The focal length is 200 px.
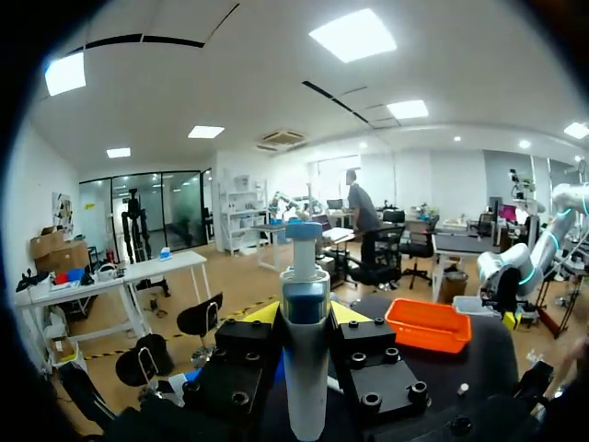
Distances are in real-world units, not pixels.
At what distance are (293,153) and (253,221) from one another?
6.905 ft

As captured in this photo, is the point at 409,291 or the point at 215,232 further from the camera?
the point at 215,232

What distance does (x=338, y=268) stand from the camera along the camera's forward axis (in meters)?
2.841

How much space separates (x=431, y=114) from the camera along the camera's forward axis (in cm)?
235.1

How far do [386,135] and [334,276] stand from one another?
3.095 m

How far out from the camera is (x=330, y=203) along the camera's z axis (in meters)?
6.200

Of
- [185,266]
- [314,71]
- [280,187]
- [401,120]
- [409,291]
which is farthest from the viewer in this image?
[280,187]

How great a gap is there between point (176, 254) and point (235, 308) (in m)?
0.934

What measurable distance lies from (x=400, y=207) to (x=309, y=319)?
17.426 feet

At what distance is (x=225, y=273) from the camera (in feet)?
10.558

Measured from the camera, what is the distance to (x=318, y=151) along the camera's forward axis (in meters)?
4.904

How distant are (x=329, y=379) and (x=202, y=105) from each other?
3.065 m

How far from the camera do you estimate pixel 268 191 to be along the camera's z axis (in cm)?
524.3

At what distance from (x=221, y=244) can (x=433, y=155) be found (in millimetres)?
5860

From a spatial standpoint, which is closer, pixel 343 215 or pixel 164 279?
pixel 164 279

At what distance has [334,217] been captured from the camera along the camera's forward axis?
226.45 inches

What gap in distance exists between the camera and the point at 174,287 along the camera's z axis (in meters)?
2.495

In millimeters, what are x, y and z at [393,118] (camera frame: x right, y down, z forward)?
(1587, -2007, 2809)

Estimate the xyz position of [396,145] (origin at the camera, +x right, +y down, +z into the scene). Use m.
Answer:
(2.266, -2.119, 4.123)

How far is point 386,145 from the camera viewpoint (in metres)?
4.273

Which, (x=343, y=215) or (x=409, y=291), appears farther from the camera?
(x=343, y=215)

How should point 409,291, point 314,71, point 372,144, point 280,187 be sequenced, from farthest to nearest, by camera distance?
1. point 280,187
2. point 372,144
3. point 409,291
4. point 314,71

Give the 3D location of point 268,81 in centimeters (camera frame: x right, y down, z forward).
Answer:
(-42.6, -176.1, 178.4)
